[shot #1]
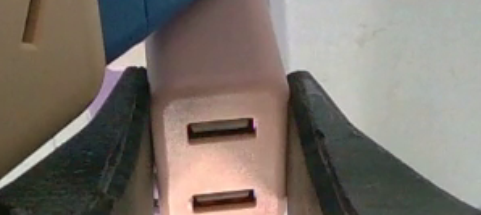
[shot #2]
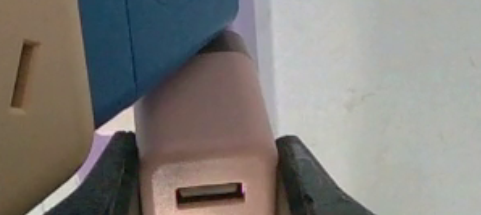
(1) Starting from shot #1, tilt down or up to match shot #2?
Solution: up
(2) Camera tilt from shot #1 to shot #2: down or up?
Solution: up
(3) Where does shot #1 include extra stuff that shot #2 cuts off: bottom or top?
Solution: bottom
